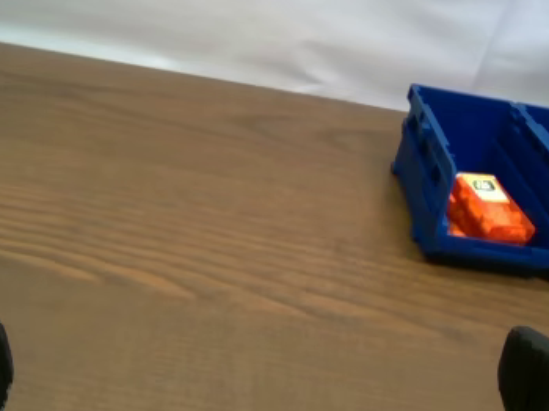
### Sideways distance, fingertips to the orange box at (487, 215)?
Right: 0.16 metres

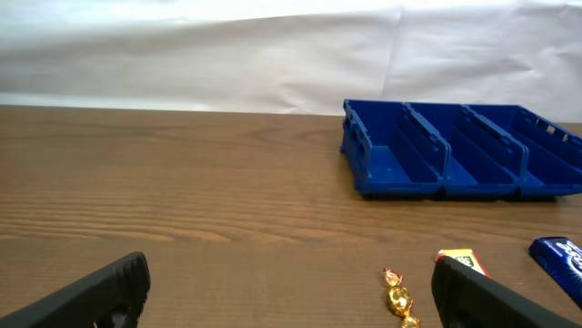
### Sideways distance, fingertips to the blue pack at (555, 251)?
Right: 0.26 metres

